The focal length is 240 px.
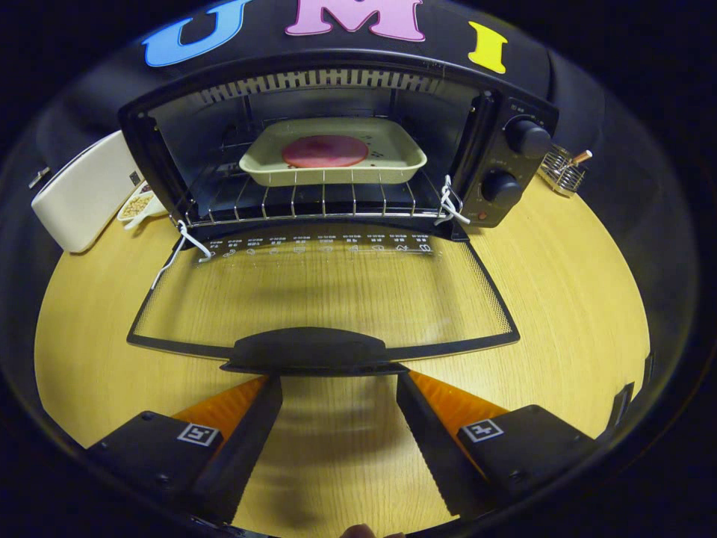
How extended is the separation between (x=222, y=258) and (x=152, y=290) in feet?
0.306

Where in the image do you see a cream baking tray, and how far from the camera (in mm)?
[333, 153], 205 mm

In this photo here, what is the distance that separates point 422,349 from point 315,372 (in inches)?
3.39

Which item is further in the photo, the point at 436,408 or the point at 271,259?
the point at 271,259

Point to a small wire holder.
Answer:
(562, 172)

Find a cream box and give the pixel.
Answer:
[84, 191]

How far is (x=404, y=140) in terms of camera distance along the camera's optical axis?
0.702ft

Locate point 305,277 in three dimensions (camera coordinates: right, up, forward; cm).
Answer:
(-4.7, -0.9, 21.2)

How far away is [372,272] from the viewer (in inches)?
8.67

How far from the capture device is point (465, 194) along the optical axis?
8.01 inches

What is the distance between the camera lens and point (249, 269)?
213 millimetres

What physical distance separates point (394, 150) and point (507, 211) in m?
0.140

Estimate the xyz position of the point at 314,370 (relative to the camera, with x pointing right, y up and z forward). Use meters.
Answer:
(-0.031, -0.084, 0.159)

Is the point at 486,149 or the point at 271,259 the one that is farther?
the point at 271,259

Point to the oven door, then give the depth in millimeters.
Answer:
(322,295), 203 millimeters

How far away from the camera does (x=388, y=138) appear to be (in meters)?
0.234

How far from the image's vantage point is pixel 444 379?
172mm

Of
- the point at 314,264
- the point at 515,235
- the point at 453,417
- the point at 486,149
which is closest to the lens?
the point at 453,417

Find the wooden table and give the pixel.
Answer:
[561,299]

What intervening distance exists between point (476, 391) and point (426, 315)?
3.54 inches

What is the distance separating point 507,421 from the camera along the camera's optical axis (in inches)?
2.53

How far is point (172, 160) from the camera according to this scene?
0.485ft
